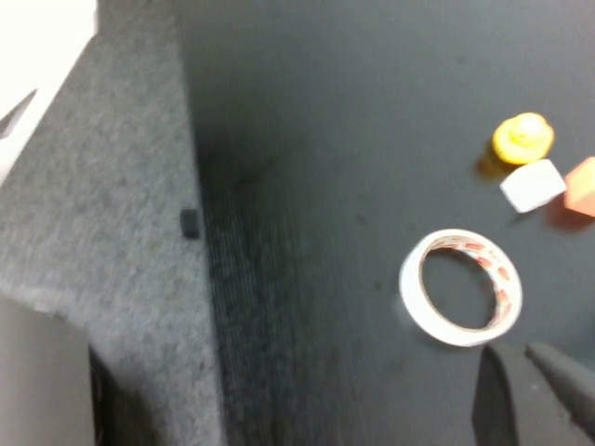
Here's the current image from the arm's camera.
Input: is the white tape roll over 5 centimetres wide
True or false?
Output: true
